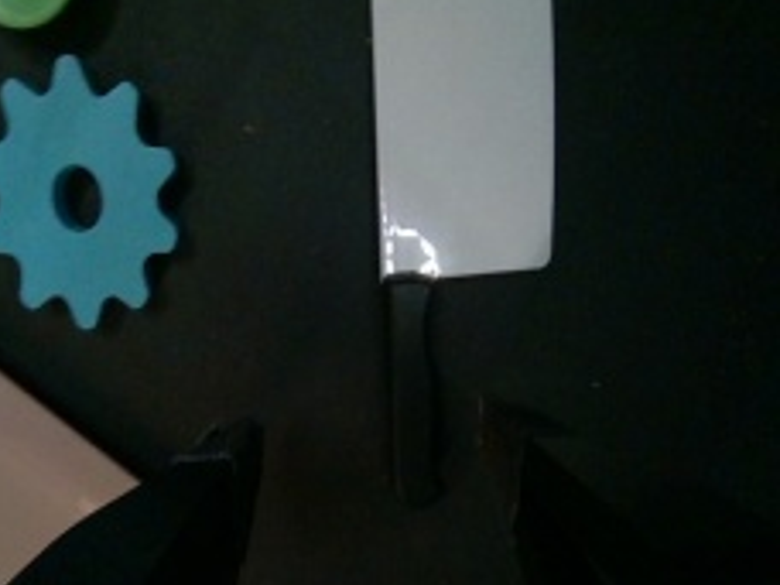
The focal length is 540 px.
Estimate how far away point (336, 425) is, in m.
0.179
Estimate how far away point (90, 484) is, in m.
0.171
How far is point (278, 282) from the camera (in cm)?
17.1
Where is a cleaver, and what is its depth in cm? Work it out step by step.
Pixel: (463, 104)
Edge pixels: (381, 217), (549, 212)
Apparent span = √((549 - 381)² + (217 - 212)²) = 168 px
Physical span ≈ 5.4 cm
Distance from the camera = focal length × physical span / apparent span = 540 × 5.4 / 168 = 17.4 cm
